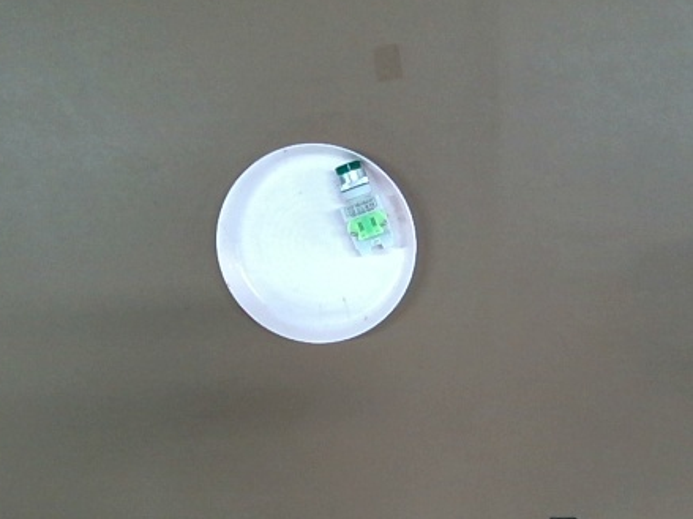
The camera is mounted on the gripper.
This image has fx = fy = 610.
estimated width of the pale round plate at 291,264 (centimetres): 19
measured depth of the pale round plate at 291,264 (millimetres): 585
